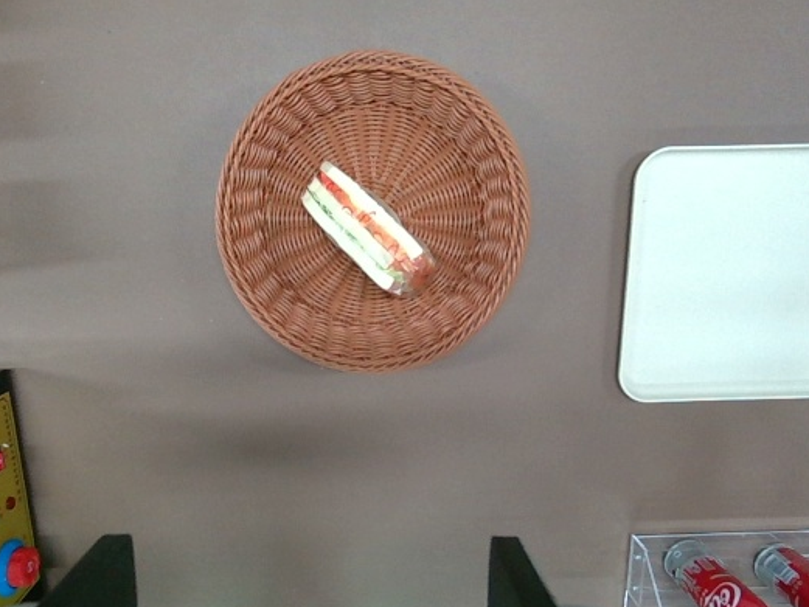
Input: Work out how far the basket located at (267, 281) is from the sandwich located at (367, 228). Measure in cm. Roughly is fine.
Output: Somewhere around 13 centimetres.
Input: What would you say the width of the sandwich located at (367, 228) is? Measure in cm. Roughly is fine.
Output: Just about 5 centimetres.
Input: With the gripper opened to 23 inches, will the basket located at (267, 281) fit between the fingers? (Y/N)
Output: Y
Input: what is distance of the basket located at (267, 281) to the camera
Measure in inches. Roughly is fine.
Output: About 24 inches from the camera.
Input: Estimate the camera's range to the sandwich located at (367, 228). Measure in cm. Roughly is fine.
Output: 52 centimetres from the camera.
